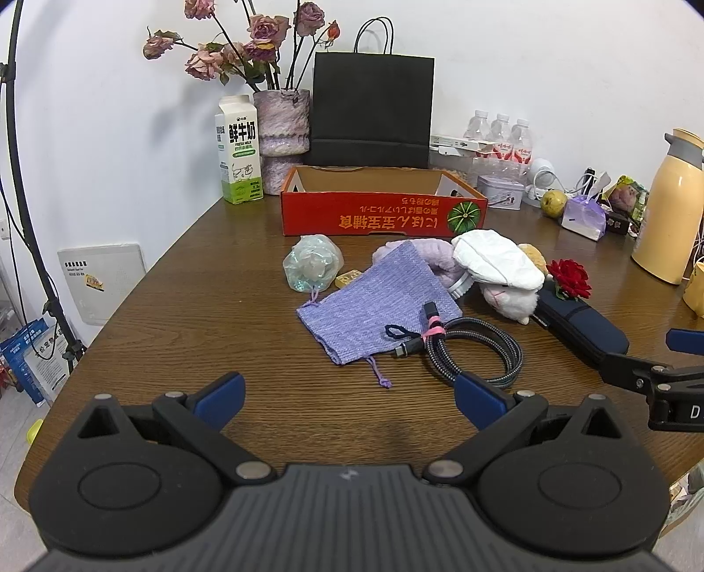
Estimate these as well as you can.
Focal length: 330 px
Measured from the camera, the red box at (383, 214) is 48.2 centimetres away.
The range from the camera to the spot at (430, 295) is 32.3 centimetres.
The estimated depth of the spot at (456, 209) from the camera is 48.3 centimetres.
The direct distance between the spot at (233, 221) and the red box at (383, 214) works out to 27.4 centimetres.
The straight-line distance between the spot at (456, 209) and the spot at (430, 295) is 22.6 centimetres.
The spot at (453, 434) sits 21.0 centimetres from the camera.
